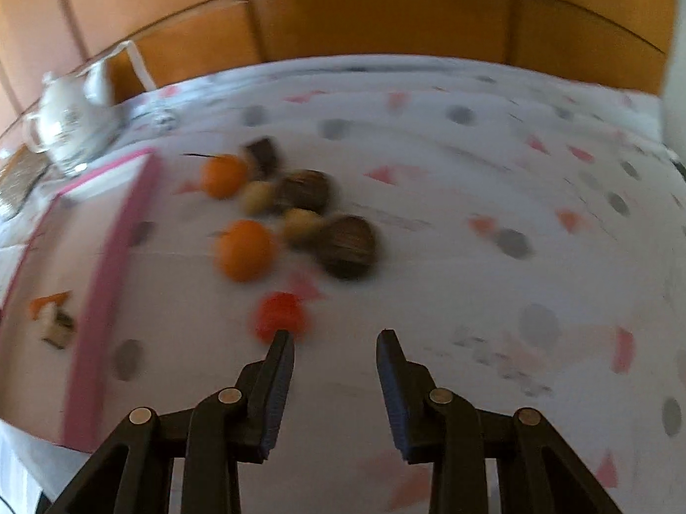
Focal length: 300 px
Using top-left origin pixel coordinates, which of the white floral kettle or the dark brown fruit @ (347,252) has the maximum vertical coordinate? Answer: The dark brown fruit.
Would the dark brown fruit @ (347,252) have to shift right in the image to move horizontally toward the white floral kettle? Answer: No.
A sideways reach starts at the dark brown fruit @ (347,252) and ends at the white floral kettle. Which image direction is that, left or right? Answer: Left.
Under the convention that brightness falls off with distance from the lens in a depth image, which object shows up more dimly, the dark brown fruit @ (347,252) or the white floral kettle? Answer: The white floral kettle.
